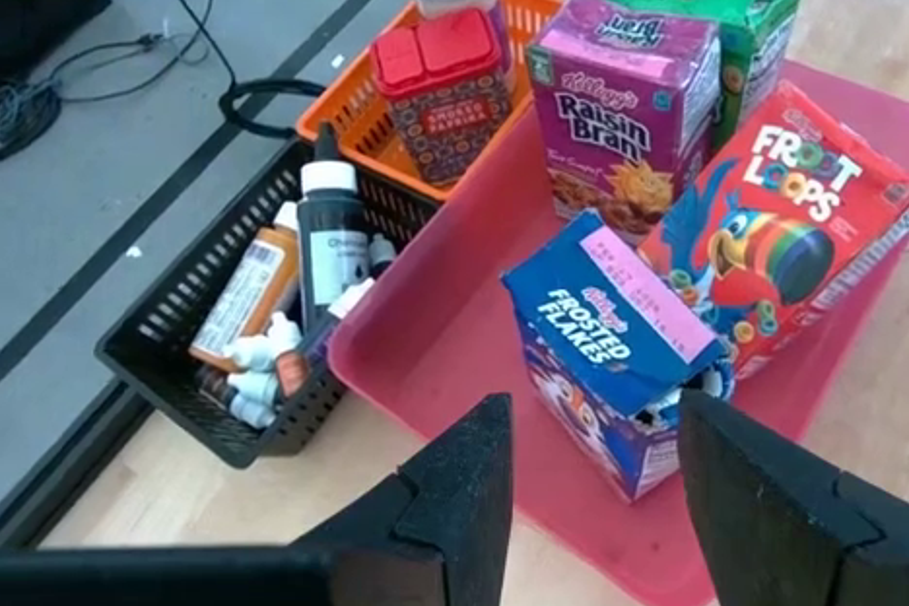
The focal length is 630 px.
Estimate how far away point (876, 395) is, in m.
0.298
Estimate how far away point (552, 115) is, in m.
0.288
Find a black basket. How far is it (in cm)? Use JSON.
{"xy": [142, 348], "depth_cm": 31.6}
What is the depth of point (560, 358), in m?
0.199
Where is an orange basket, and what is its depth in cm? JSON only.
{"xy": [348, 105], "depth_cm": 36.8}
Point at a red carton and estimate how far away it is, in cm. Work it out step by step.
Location: (797, 210)
Opposite edges: (711, 161), (843, 296)
Size in pixels = sqrt((843 - 711)**2 + (296 - 161)**2) = 189 px
Physical size ~ 7.8 cm
Depth = focal length * physical size / size in pixels = 630 * 7.8 / 189 = 26.0 cm
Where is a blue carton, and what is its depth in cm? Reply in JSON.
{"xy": [620, 344], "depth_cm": 19.9}
